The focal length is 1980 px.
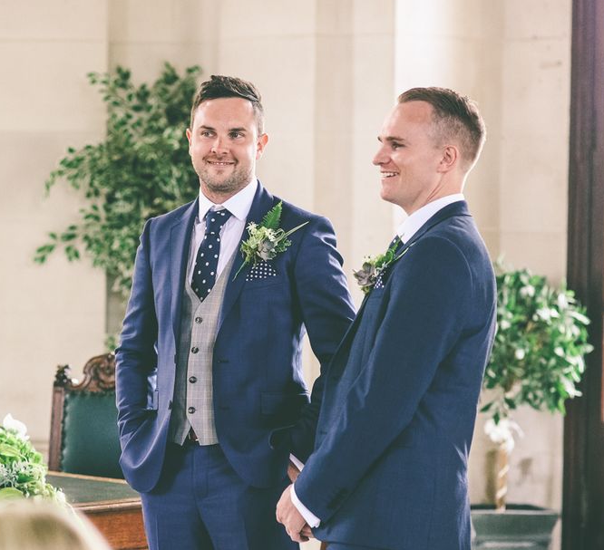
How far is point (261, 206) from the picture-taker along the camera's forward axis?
16.1 feet

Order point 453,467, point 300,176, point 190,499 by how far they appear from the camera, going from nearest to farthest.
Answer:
1. point 453,467
2. point 190,499
3. point 300,176

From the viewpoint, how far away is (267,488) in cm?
461

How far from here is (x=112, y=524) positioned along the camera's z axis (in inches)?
212

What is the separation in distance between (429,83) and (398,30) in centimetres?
34

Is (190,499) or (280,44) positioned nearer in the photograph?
(190,499)

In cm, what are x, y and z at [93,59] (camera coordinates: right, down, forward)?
(-94, -98, 896)

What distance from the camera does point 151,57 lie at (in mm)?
9218

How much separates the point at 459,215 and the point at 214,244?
105 centimetres

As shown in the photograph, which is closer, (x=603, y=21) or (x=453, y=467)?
(x=453, y=467)

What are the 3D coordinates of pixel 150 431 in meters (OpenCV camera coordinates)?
(-0.37, 0.38, 4.75)

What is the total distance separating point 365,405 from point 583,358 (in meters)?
4.90

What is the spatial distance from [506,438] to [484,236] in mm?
1015

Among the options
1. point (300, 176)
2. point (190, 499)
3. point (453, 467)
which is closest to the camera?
point (453, 467)

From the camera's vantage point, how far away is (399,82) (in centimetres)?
828

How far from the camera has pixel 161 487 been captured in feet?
15.2

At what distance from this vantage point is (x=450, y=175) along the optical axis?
400 cm

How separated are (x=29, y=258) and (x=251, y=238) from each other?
4.44 meters

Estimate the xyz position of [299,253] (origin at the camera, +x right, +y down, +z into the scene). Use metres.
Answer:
(-0.01, -0.05, 4.76)

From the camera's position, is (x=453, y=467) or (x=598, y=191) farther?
(x=598, y=191)

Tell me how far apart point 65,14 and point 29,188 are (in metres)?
0.80

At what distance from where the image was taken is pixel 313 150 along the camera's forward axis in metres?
8.42

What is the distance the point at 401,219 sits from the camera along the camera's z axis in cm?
836
